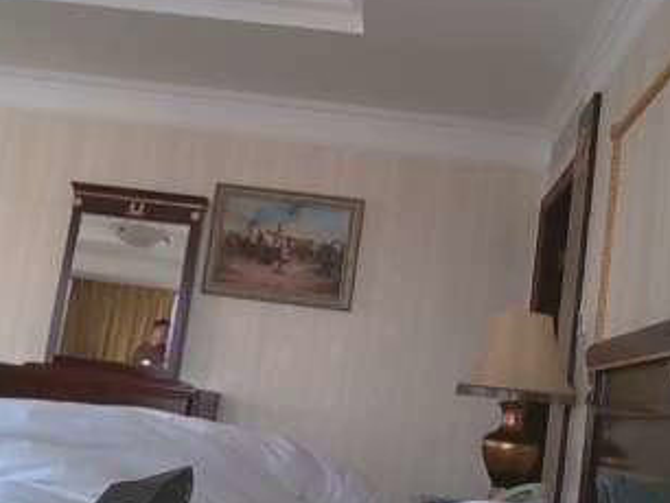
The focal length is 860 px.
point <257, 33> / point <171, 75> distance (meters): 0.84
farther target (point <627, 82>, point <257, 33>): point <257, 33>
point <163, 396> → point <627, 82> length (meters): 2.44
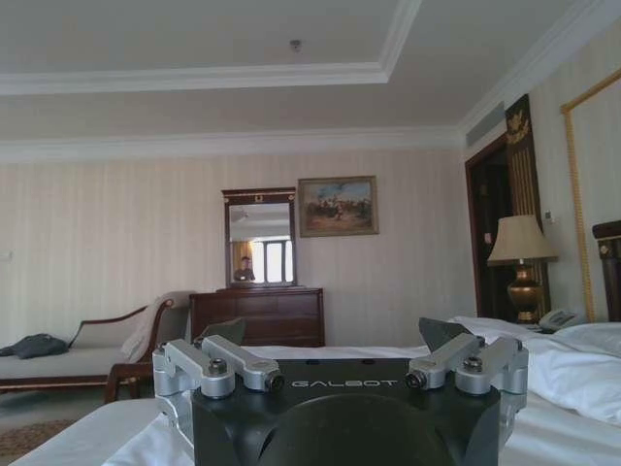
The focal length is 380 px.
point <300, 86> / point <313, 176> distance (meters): 1.06
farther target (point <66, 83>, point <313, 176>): point <313, 176>
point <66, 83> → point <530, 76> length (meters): 3.49
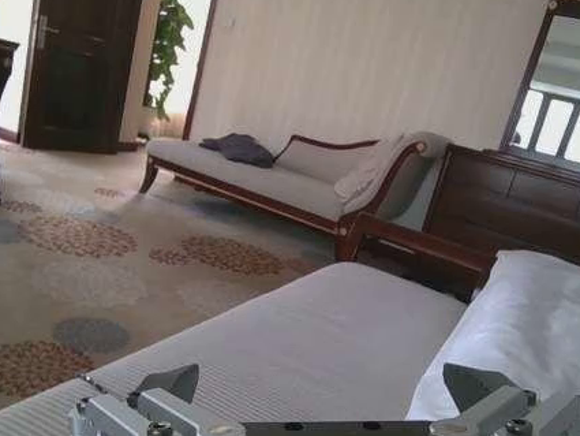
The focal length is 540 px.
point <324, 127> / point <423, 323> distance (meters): 2.75
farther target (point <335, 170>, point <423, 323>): point <335, 170>
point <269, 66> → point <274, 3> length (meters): 0.44
